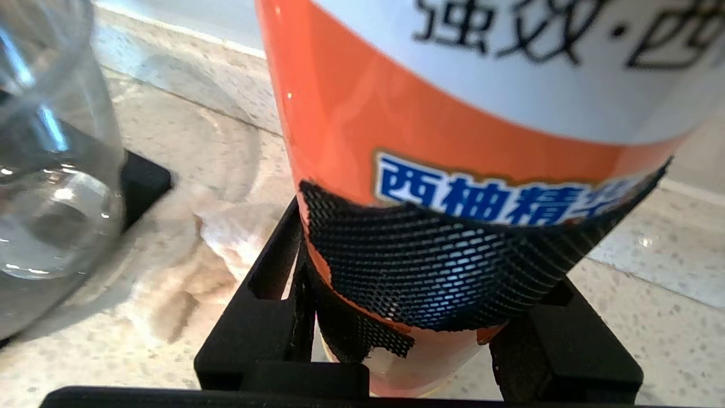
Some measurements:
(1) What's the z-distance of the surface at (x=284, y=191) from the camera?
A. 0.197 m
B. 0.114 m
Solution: A.
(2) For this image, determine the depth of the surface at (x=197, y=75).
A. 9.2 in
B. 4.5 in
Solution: A.
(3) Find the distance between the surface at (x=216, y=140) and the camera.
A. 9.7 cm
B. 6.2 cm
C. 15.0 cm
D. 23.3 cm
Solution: D.
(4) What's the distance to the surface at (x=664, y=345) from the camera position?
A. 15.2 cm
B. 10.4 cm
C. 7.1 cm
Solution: A.
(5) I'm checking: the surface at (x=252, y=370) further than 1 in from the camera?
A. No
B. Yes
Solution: B.
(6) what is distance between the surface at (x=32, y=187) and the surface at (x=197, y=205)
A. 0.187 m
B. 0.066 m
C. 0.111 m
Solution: B.
